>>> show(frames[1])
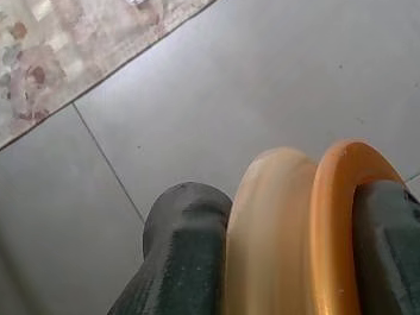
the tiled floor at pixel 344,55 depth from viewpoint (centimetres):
64.2
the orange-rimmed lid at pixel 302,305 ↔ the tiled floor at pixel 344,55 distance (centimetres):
61.3
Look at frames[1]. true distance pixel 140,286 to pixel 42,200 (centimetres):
75.6
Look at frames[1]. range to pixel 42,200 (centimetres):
77.7
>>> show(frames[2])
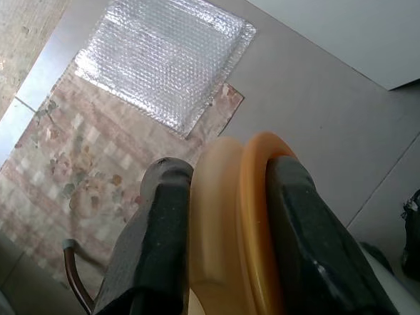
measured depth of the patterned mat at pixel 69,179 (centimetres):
71.3
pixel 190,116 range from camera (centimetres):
66.4
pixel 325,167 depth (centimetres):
64.8
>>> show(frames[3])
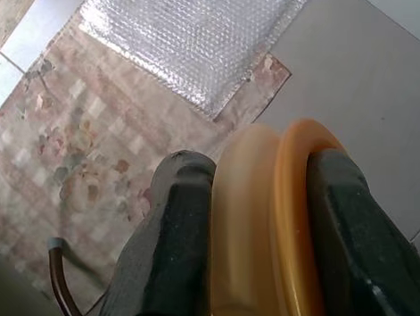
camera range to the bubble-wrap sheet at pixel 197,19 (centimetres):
65.1
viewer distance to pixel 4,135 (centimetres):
74.4
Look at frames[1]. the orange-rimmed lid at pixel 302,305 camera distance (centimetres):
7.4
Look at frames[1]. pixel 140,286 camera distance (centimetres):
6.6
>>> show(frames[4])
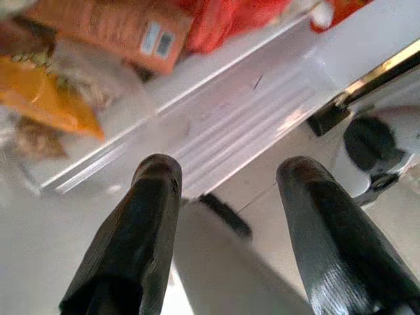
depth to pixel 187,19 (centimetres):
22.7
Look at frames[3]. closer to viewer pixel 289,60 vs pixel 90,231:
pixel 289,60
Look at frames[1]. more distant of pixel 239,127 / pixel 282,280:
pixel 239,127
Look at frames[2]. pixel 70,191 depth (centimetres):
71.5
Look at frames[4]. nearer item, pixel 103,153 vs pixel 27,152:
pixel 27,152
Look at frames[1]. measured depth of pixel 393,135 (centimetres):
62.7
